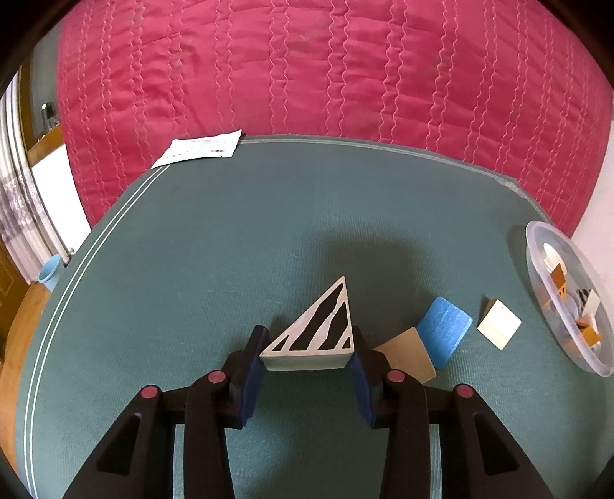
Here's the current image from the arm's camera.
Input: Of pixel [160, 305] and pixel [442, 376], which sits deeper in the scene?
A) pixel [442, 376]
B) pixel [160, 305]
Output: B) pixel [160, 305]
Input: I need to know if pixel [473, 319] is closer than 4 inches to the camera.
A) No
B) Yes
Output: A) No
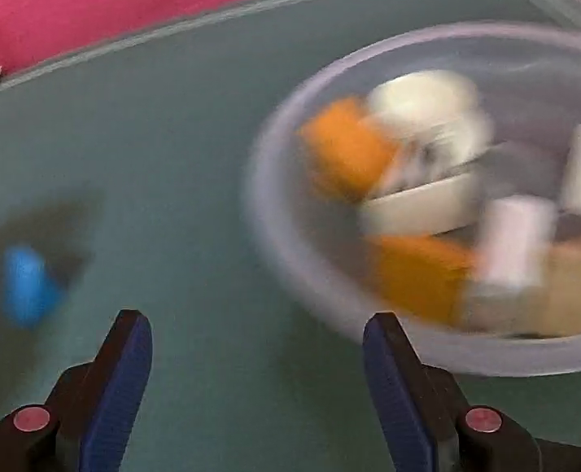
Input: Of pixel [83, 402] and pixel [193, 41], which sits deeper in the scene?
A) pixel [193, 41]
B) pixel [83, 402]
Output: A) pixel [193, 41]
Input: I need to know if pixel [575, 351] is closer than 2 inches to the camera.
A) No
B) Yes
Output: A) No
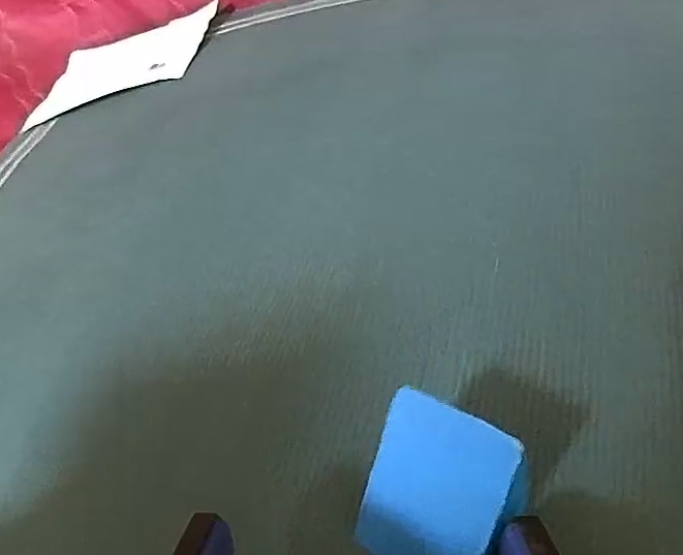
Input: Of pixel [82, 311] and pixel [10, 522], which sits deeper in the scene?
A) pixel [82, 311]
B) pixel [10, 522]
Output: A) pixel [82, 311]
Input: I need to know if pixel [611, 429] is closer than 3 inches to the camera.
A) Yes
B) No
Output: B) No
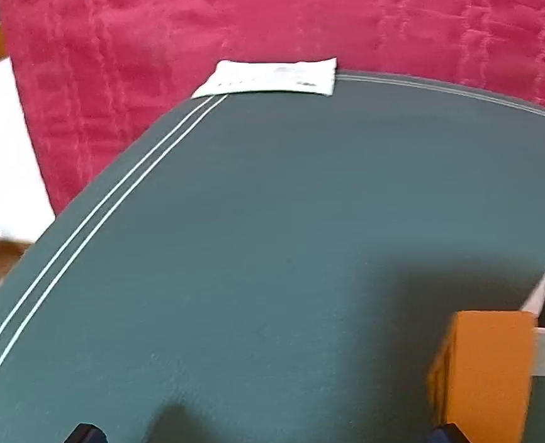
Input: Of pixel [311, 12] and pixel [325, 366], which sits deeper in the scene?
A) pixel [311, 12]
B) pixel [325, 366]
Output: A) pixel [311, 12]
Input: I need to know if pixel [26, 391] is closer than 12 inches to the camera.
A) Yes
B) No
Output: A) Yes
